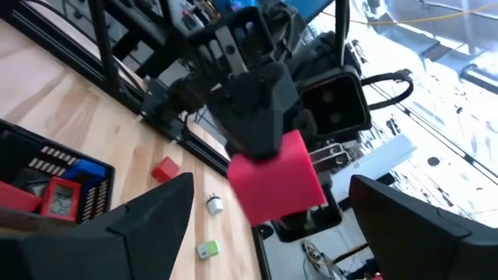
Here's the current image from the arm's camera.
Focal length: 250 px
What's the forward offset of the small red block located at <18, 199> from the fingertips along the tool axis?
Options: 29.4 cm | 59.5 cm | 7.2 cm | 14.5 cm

14.5 cm

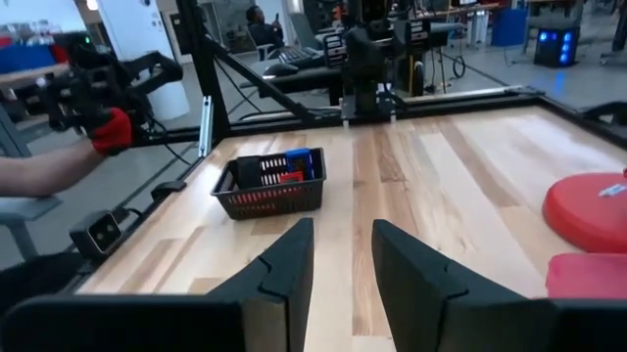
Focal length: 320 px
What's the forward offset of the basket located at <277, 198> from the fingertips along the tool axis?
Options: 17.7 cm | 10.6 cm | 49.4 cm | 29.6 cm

29.6 cm

